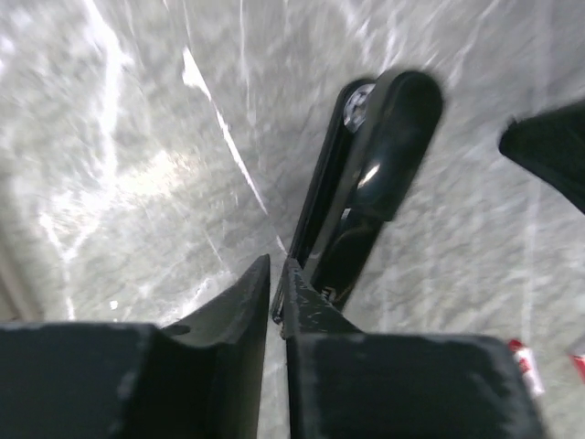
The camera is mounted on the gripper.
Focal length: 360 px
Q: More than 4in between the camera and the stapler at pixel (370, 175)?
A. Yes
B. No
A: A. Yes
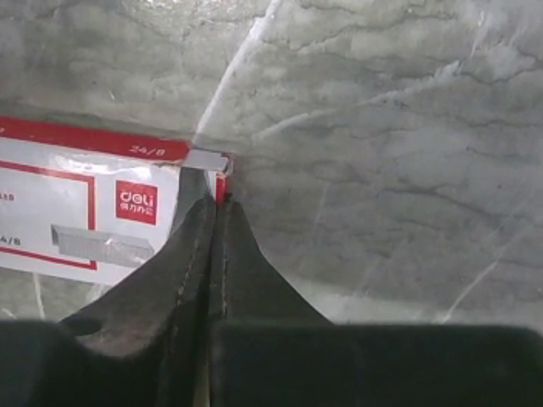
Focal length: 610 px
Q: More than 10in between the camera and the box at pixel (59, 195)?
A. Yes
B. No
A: B. No
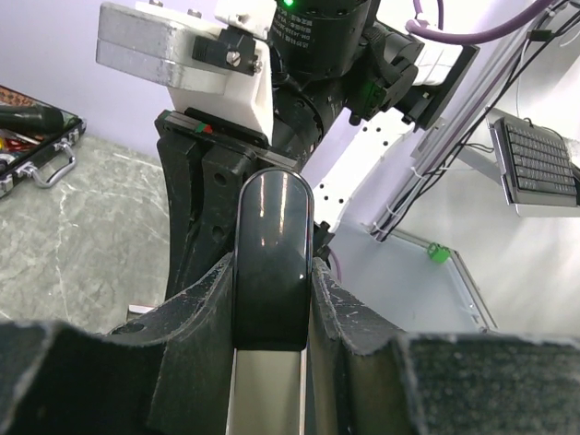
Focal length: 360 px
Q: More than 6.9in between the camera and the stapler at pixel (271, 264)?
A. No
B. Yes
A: A. No
